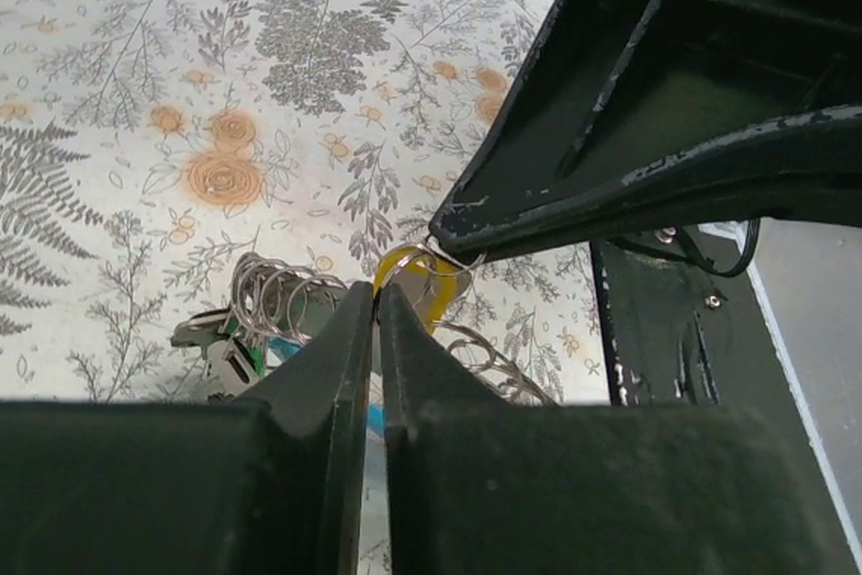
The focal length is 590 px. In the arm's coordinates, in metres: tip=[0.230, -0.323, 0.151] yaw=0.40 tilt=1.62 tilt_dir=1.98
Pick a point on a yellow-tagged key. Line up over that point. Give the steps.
Yellow-tagged key: pixel (424, 280)
Spot straight below the gripper: (290, 475)
Offset right in the image ≈ 0.016 m
Offset up in the image ≈ 0.010 m
Image right, in the arm's axes = (cos(yaw), sin(yaw)) = (cos(0.40), sin(0.40)) = (0.921, 0.389)
Image up, in the arm's axes = (-sin(yaw), cos(yaw)) = (-0.389, 0.921)
Move = offset right × image right + offset up × image up = 0.016 × (0.921, 0.389) + 0.010 × (-0.389, 0.921) = (0.011, 0.015) m
Target = tip + move = (0.230, -0.323) + (0.011, 0.015) = (0.241, -0.308) m
Distance to move = √(0.011² + 0.015²) = 0.019 m
Lined up to begin with (within 0.02 m)? 0.019 < 0.02, so yes
